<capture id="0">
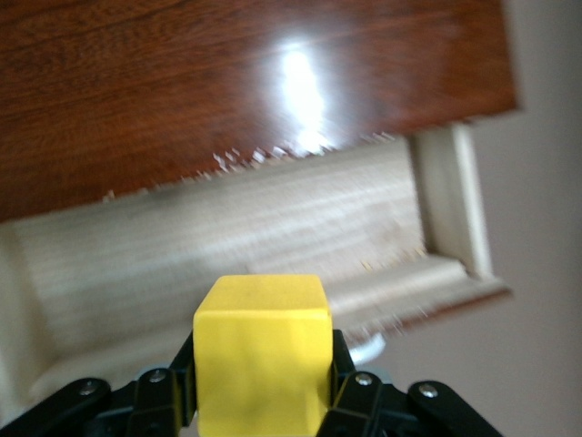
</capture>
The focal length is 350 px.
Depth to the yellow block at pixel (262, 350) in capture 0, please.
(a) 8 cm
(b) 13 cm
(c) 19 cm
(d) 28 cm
(b)
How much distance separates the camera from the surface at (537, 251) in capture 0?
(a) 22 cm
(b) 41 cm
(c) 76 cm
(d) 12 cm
(b)
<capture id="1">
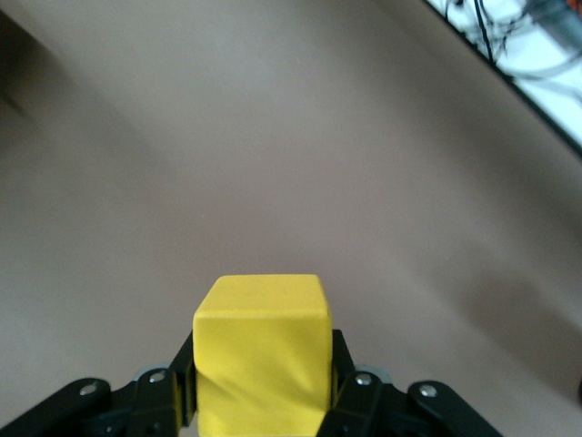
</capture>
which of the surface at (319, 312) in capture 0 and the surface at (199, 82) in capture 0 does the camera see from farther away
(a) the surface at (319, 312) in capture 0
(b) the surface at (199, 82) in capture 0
(b)
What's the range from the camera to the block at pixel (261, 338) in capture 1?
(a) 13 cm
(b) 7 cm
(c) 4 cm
(a)
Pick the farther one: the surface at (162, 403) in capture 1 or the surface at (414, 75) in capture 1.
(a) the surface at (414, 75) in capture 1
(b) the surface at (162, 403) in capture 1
(a)
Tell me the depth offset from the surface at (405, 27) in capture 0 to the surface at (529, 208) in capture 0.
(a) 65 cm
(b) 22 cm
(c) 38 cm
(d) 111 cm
(b)
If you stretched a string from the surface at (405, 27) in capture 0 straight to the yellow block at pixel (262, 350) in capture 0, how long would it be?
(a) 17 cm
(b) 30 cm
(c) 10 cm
(a)
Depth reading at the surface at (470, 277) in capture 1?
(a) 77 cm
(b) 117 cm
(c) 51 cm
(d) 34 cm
(c)
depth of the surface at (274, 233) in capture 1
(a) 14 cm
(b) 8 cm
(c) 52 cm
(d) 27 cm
(c)
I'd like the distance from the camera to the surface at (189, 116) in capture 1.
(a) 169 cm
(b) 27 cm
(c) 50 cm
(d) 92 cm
(c)
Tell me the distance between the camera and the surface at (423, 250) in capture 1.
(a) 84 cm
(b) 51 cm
(b)
